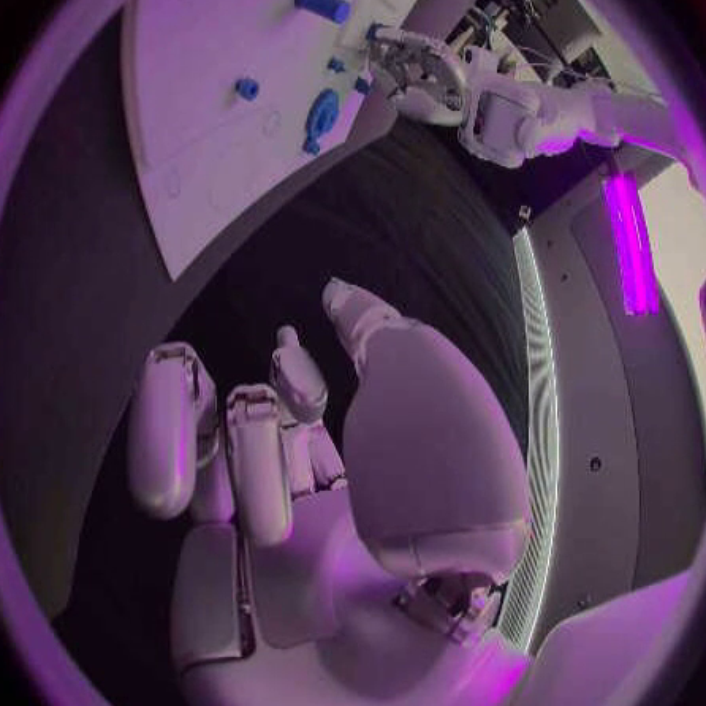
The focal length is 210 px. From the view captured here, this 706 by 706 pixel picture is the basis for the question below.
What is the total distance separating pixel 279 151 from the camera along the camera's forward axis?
0.209 m

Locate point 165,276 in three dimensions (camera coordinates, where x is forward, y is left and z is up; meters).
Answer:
(0.158, 0.185, 0.063)

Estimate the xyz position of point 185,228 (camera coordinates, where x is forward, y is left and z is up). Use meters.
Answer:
(0.148, 0.152, 0.093)

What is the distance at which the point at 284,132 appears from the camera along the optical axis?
19.1 centimetres

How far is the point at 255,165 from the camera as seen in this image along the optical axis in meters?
0.187

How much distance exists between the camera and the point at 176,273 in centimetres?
16.6

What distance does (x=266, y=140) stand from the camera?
175 mm

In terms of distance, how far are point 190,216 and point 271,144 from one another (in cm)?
11.2

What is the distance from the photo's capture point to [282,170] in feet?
0.806

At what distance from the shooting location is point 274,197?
290 millimetres

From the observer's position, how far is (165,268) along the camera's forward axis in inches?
6.03

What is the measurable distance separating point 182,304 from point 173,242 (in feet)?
0.298

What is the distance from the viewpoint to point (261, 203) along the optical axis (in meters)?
0.269

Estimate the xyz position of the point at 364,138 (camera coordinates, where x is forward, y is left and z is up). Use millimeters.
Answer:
(466, -32, 460)
